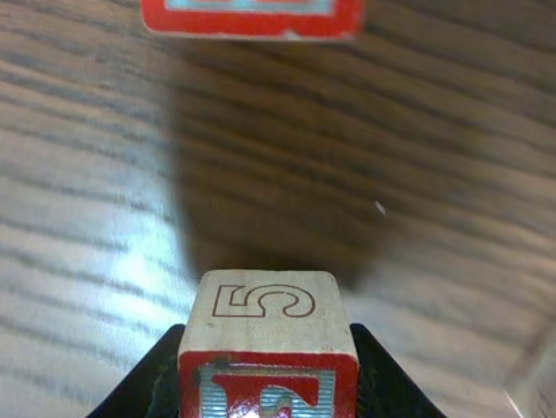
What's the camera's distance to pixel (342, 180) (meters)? about 0.098 m
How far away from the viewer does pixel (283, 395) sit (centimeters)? about 7.4 cm
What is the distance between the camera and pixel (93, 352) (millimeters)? about 114 mm
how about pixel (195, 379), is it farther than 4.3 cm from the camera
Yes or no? yes
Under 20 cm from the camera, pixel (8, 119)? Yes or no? yes
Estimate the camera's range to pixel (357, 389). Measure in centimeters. about 7.2 cm
